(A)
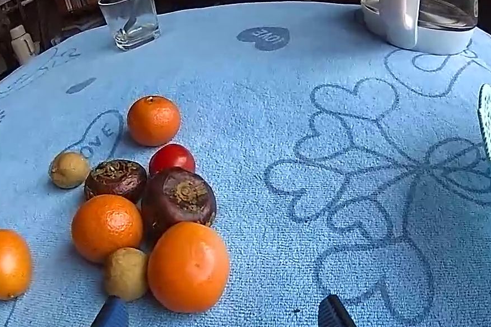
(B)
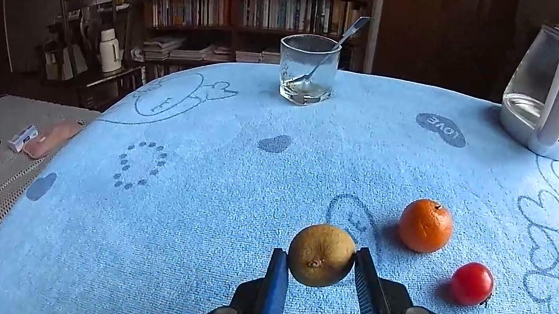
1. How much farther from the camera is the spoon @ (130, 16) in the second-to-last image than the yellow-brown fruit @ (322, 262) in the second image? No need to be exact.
26 cm
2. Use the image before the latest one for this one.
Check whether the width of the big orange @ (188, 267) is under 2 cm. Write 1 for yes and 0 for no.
0
